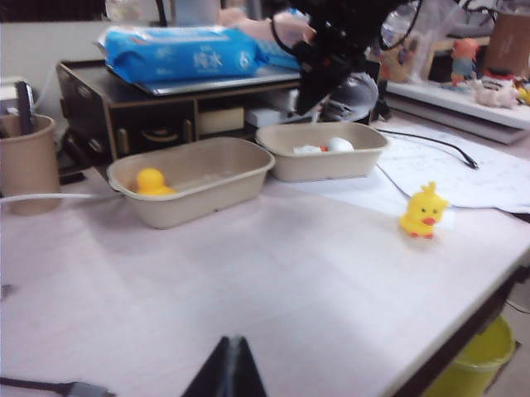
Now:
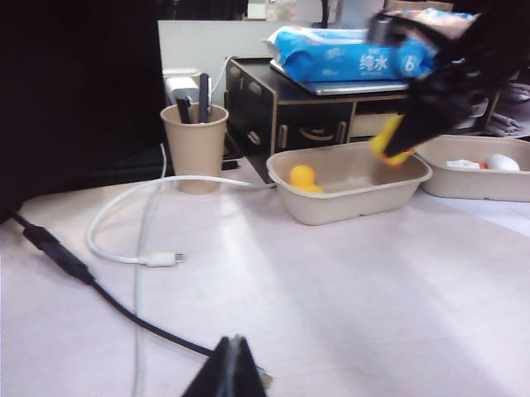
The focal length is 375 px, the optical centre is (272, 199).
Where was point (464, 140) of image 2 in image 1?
[306, 127]
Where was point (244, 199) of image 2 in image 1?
[90, 213]
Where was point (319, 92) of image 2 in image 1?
[156, 92]
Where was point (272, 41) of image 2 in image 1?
[102, 42]
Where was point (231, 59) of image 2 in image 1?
[60, 64]
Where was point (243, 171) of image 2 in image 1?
[89, 183]
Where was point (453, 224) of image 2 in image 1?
[301, 205]
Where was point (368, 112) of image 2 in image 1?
[215, 109]
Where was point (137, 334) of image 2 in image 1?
out of view
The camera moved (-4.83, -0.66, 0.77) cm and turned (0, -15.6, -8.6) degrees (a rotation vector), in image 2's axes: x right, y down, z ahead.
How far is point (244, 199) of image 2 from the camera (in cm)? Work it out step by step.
Match in image 1: (90, 213)
Lens distortion: small
Corrected for the turn = (90, 213) rotated by (0, 15.6, 8.6) degrees = (204, 194)
Parallax in x = 204 - 244 = -40 px
Pixels from centre = 204 - 272 = -68 px
Depth = (focal length * move right - pixels from centre * move ahead) / parallax = (375 * (-4.83) - (-68) * 0.77) / (-40) = (-1811.25 - (-52.36)) / (-40) = -1758.89 / (-40) = 44.0 cm
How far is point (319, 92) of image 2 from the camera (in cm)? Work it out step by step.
Match in image 1: (156, 92)
Lens distortion: small
Corrected for the turn = (156, 92) rotated by (0, 15.6, 8.6) degrees = (278, 88)
Parallax in x = 278 - 319 = -41 px
Pixels from centre = 278 - 272 = 6 px
Depth = (focal length * move right - pixels from centre * move ahead) / parallax = (375 * (-4.83) - 6 * 0.77) / (-41) = (-1811.25 - 4.62) / (-41) = -1815.87 / (-41) = 44.3 cm
